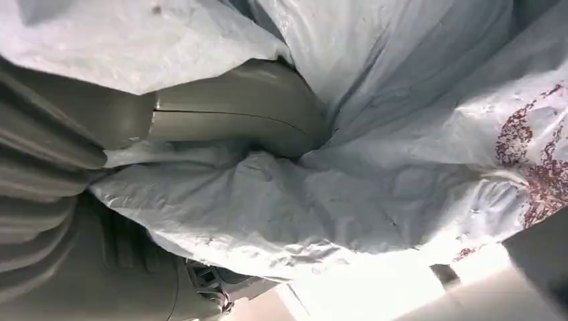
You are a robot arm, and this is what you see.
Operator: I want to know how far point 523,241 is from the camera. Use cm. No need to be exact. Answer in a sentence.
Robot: The distance from the camera to point 523,241 is 24 centimeters.
